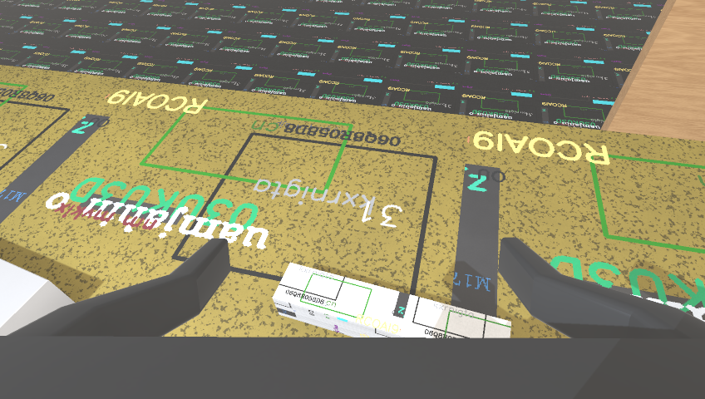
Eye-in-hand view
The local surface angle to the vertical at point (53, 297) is 0 degrees.
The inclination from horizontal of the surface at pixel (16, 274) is 0 degrees.
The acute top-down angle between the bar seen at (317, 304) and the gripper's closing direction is 18 degrees.
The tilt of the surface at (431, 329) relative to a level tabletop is 0 degrees.
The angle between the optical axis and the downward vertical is 42 degrees.
